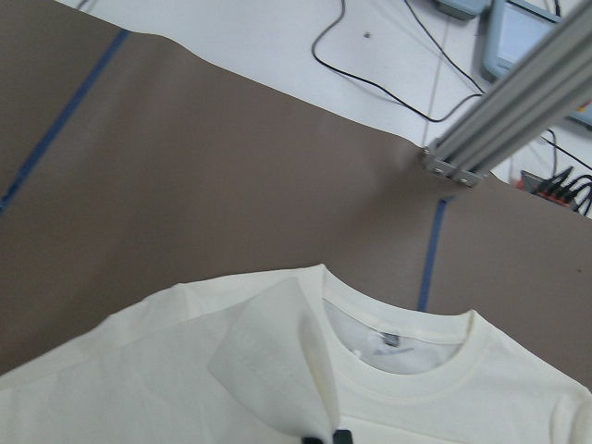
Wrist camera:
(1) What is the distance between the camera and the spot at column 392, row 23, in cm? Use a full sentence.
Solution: Looking through the camera, the spot at column 392, row 23 is about 72.1 cm away.
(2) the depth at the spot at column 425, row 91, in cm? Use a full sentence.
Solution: The range from the camera to the spot at column 425, row 91 is 69.3 cm.
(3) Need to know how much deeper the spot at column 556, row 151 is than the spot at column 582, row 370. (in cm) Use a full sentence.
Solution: The depth of the spot at column 556, row 151 minus the depth of the spot at column 582, row 370 comes out to 20.3 cm.
